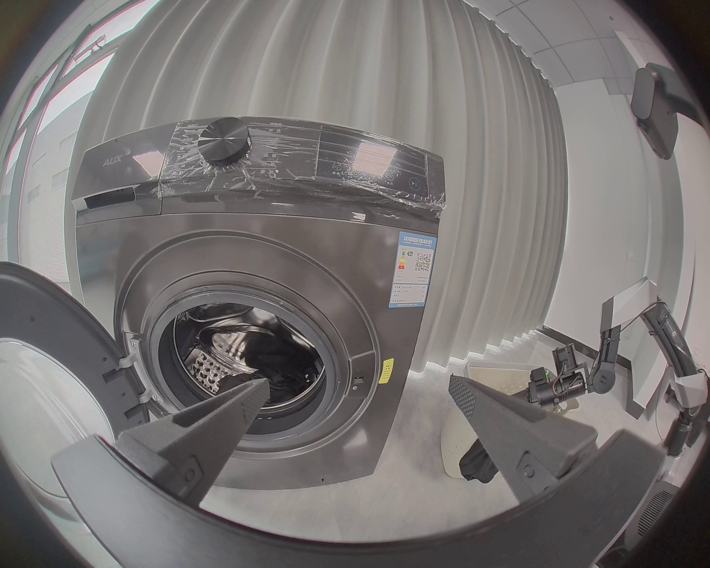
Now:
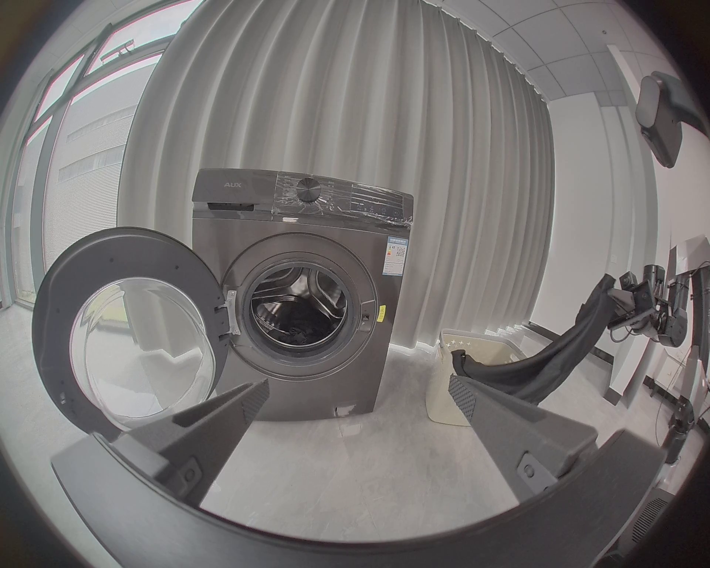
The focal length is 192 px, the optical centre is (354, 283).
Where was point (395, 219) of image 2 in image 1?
[414, 197]
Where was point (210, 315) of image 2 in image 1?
[101, 387]
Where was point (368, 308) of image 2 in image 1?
[362, 365]
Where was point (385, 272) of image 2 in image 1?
[394, 302]
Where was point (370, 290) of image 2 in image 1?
[366, 335]
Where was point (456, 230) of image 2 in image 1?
[475, 225]
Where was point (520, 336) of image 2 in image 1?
[534, 342]
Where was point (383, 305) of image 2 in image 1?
[389, 359]
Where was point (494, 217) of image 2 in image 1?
[515, 209]
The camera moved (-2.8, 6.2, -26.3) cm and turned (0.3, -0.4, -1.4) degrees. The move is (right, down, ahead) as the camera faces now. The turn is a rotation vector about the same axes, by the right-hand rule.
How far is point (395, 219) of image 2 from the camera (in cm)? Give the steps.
Match in image 1: (414, 197)
Lens distortion: too large to triangulate
Depth ≈ 49.4 cm
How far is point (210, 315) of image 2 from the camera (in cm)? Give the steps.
Match in image 1: (101, 387)
Lens distortion: too large to triangulate
Depth ≈ 37.8 cm
